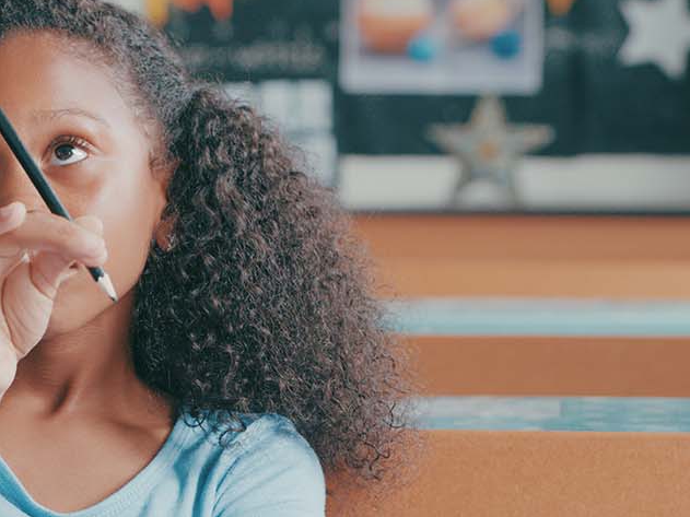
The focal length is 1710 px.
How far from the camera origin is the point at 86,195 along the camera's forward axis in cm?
116

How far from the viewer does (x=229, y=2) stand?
17.0ft

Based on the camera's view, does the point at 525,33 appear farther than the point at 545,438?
Yes

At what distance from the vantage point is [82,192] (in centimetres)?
116

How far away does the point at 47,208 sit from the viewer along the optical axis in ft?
3.48

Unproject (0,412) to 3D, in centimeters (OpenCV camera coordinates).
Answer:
(-25, 11, 120)

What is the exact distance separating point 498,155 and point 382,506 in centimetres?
395

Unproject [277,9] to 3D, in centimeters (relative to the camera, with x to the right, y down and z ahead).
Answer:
(-21, -75, 519)

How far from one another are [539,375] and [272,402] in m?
0.47

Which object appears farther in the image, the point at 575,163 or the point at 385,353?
the point at 575,163

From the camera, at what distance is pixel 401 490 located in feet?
3.86

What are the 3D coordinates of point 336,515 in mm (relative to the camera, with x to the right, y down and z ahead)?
(-6, 183, 1216)

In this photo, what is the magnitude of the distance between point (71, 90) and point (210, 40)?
4058 mm

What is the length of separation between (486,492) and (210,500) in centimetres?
19

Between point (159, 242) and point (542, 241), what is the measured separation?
2.48 m

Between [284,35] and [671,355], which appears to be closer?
[671,355]

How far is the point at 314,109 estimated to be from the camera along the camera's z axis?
5.19m

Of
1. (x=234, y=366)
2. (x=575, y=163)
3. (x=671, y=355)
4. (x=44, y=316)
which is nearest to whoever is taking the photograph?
(x=44, y=316)

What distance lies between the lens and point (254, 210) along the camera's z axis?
1.32 metres

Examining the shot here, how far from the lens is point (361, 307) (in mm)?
1365

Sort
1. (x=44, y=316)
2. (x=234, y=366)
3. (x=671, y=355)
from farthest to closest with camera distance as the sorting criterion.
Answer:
(x=671, y=355), (x=234, y=366), (x=44, y=316)

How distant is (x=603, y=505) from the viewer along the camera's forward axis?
1.15 m

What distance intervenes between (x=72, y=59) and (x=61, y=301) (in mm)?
185
